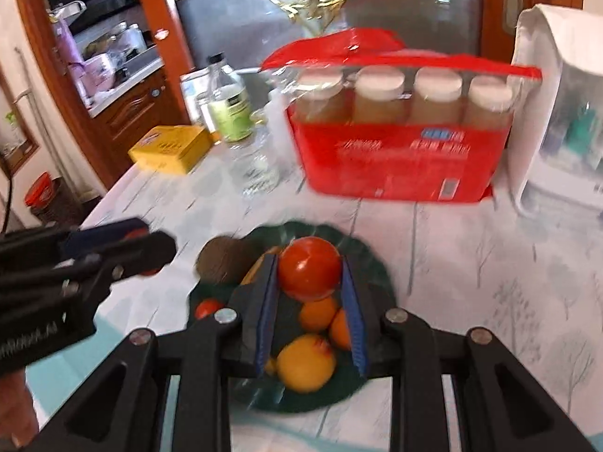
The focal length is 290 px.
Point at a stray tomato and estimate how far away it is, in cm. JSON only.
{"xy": [309, 270], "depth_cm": 10.4}
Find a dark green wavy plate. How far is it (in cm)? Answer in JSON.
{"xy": [265, 393], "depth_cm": 23.3}
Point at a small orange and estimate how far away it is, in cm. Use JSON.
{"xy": [317, 315], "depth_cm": 26.7}
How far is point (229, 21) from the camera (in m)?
0.507
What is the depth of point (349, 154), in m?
0.350
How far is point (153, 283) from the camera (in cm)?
35.8
